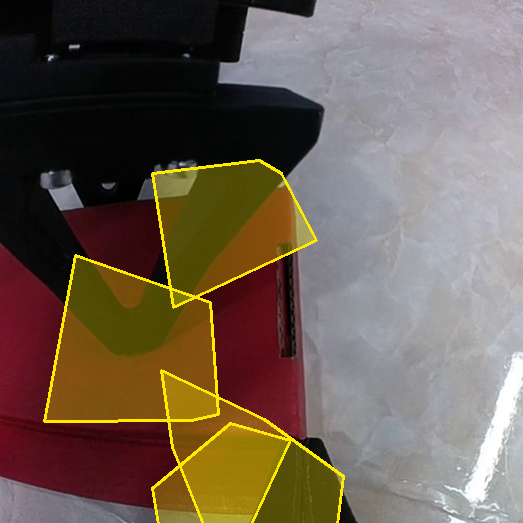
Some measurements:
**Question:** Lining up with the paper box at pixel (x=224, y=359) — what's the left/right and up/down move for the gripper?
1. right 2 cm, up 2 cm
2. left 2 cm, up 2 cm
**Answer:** 2

